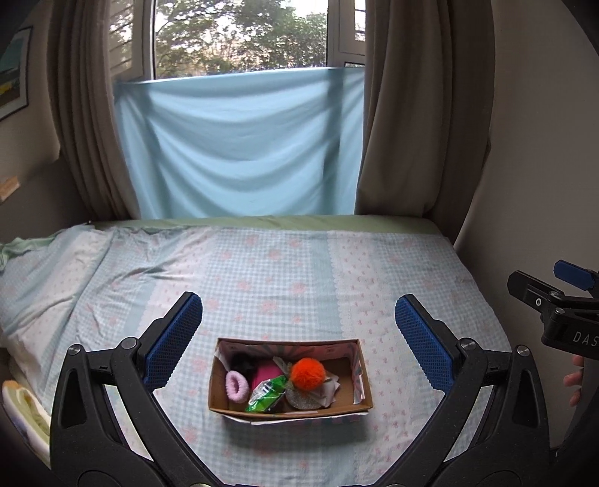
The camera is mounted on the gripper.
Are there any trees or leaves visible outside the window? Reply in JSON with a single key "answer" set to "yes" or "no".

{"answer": "yes"}

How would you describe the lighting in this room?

Dim, with daylight from the window

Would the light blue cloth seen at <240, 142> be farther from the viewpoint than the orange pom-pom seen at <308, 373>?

yes

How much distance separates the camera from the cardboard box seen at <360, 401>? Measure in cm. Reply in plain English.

From the lens, the cardboard box seen at <360, 401> is about 37.5 cm away.

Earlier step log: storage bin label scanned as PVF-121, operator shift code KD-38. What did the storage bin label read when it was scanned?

The storage bin label read PVF-121.

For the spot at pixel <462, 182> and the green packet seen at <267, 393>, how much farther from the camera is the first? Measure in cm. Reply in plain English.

The range offset of the spot at pixel <462, 182> beyond the green packet seen at <267, 393> is 47.3 cm.

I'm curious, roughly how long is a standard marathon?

A standard marathon is about 42.2 kilometres long.

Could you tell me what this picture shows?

A gripper with blue-padded jaws reaches over a bed where a shallow cardboard box holds a few small, colourful items, with a curtained window behind.

